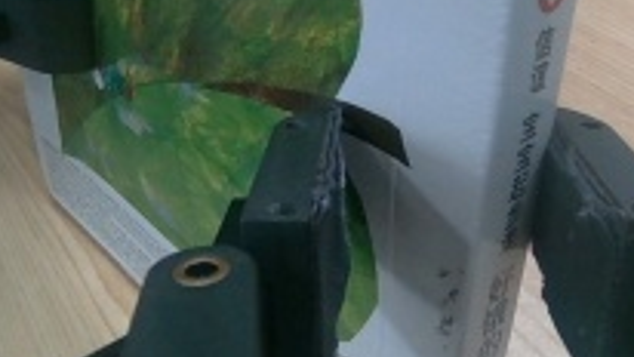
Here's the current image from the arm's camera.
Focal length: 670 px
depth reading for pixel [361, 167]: 95 mm
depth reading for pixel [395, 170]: 90 mm
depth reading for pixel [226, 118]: 126 mm
